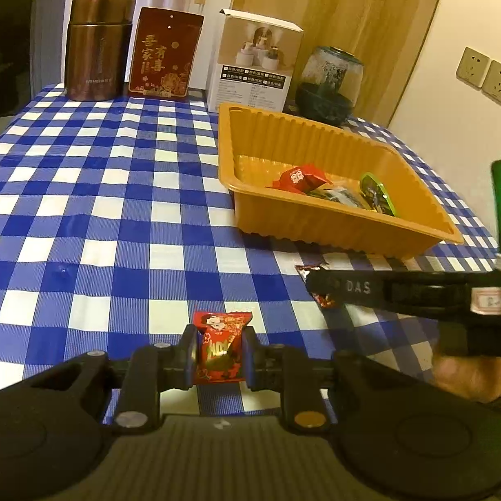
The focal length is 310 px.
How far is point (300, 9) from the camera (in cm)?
45.8
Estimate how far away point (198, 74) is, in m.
0.536
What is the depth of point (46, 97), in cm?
42.5
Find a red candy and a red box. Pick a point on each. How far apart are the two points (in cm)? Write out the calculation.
Red candy: at (220, 347), depth ≈ 14.4 cm
Red box: at (164, 53), depth ≈ 42.2 cm
Difference in the image plane ≈ 39.9 cm
Depth difference = 42.2 - 14.4 = 27.8 cm
Distance = √(difference in the image plane² + depth difference²) = √(39.9² + 27.8²) = 48.6 cm
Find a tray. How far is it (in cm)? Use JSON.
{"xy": [335, 229], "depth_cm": 26.6}
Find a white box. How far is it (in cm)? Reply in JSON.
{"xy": [256, 61], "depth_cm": 42.6}
